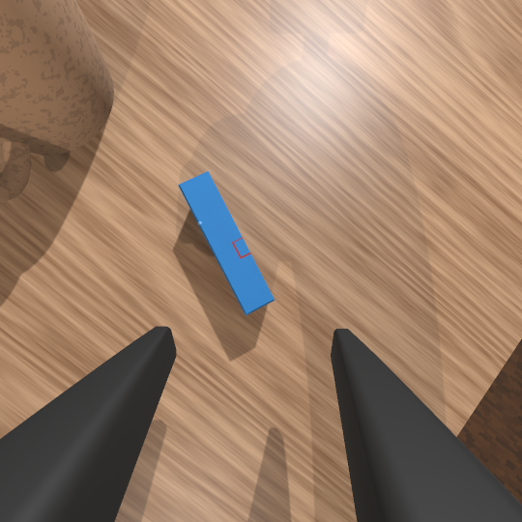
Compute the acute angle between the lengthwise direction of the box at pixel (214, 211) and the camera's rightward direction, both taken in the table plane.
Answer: 63 degrees
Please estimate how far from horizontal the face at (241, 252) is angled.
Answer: 1 degree
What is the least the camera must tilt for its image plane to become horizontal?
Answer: 4 degrees
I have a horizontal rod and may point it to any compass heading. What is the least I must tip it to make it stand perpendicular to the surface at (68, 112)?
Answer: 7 degrees
